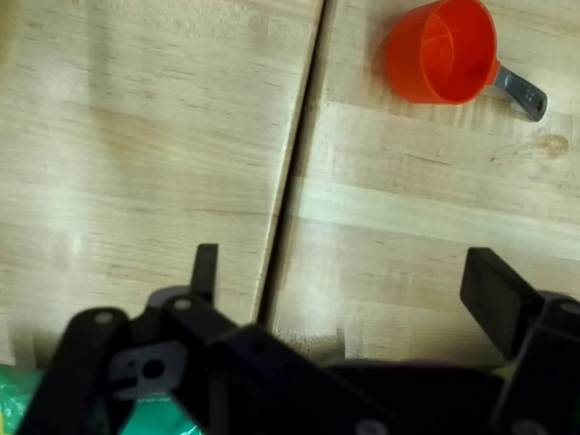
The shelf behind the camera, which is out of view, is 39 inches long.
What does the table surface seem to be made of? Light-coloured wood
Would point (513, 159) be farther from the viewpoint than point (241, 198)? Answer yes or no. Yes.
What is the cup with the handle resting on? The cup is resting on the wooden surface to the right of the dark gap.
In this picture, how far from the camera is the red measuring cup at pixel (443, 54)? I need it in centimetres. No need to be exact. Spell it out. Thirty-one centimetres.
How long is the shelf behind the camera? 39 inches
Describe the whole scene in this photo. A camera looks down on a pale wooden surface split by a dark gap, with an orange-red measuring cup with a dark grey handle near the top right. Black gripper parts fill much of the bottom edge. A shiny green item, perhaps a plastic package, is partly visible at the bottom left.
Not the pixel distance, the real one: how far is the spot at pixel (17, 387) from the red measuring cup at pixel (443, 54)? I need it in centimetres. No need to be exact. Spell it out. Thirty-three centimetres.
